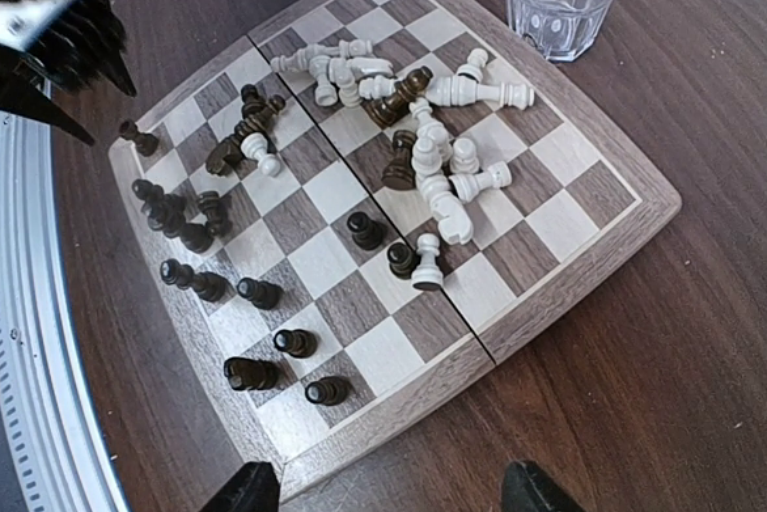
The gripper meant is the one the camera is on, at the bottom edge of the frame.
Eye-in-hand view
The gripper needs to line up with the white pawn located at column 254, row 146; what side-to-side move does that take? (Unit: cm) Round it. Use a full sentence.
The lateral offset of the white pawn located at column 254, row 146 from the gripper fingertips is 8 cm left.
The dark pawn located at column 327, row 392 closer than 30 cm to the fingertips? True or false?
true
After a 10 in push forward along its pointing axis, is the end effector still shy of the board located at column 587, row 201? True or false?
false
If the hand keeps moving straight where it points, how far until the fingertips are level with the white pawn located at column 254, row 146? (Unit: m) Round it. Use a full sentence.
Depth-wise, along the approach, the white pawn located at column 254, row 146 lies in front of the fingers by 0.19 m.
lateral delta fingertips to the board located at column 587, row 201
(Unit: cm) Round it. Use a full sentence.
Lining my fingers up with the board located at column 587, row 201 takes a sideways move of 11 cm right.
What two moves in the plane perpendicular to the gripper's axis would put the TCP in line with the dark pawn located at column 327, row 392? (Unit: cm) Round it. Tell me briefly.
The gripper should go 3 cm left and 6 cm down.
